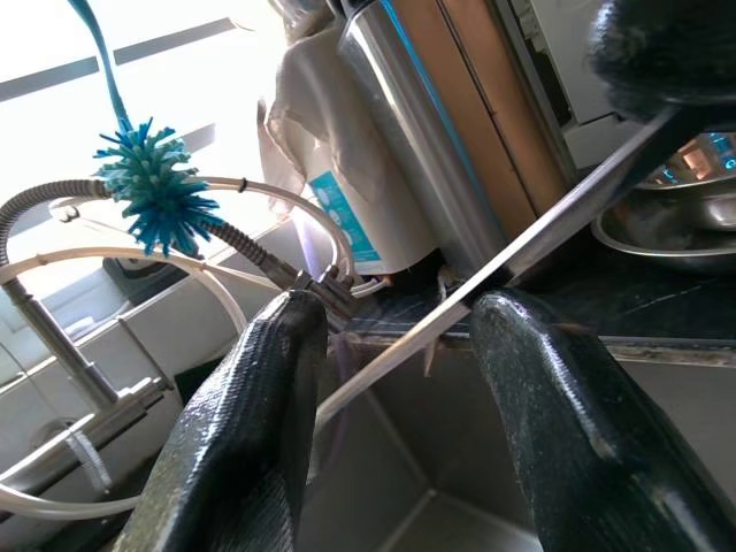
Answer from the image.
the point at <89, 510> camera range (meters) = 0.344
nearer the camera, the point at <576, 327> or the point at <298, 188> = point at <576, 327>
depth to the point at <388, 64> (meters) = 0.319
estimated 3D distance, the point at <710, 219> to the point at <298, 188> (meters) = 0.365
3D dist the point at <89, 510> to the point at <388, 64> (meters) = 0.394
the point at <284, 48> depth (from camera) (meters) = 0.431
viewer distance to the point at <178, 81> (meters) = 0.501
